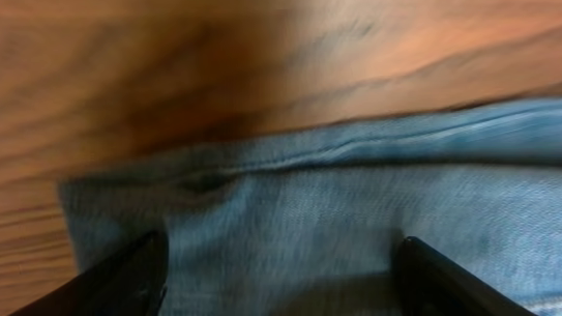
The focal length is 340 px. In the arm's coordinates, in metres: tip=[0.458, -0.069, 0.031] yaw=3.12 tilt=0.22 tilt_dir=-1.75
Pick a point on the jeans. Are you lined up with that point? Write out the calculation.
Jeans: pixel (285, 210)
Going straight down, the gripper lands at: (279, 204)
Offset right in the image ≈ 0.002 m
Offset up in the image ≈ -0.002 m
Image right, in the arm's axes = (cos(yaw), sin(yaw)) = (cos(3.12), sin(3.12)) = (-1.000, 0.022)
Image up, in the arm's axes = (-sin(yaw), cos(yaw)) = (-0.022, -1.000)
Move = offset right × image right + offset up × image up = 0.002 × (-1.000, 0.022) + (-0.002) × (-0.022, -1.000) = (-0.002, 0.002) m
Goal = tip + move = (0.458, -0.069) + (-0.002, 0.002) = (0.456, -0.067) m
Length of the move = √((-0.002)² + 0.002²) = 0.003 m
Lined up (within 0.02 m)? 0.003 < 0.02, so yes
